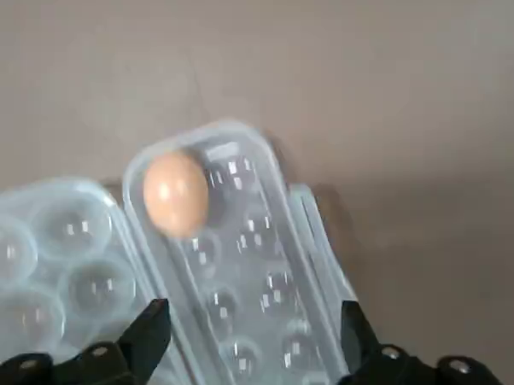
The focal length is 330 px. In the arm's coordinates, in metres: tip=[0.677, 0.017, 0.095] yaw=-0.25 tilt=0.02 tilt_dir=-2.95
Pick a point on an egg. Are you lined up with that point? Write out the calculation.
Egg: pixel (175, 194)
Where the gripper would land: (268, 252)
Offset right in the image ~ -0.057 m
Offset up in the image ~ 0.047 m
Image right, in the arm's axes = (cos(yaw), sin(yaw)) = (cos(-0.25), sin(-0.25)) = (0.969, -0.247)
Image up, in the arm's axes = (-sin(yaw), cos(yaw)) = (0.247, 0.969)
Move = offset right * image right + offset up * image up = -0.057 * (0.969, -0.247) + 0.047 * (0.247, 0.969) = (-0.044, 0.060) m
Target = tip + move = (0.677, 0.017) + (-0.044, 0.060) = (0.633, 0.077) m
Distance to move = sqrt((-0.044)**2 + 0.060**2) = 0.074 m
Lined up (within 0.02 m)? 0.074 >= 0.02, so no
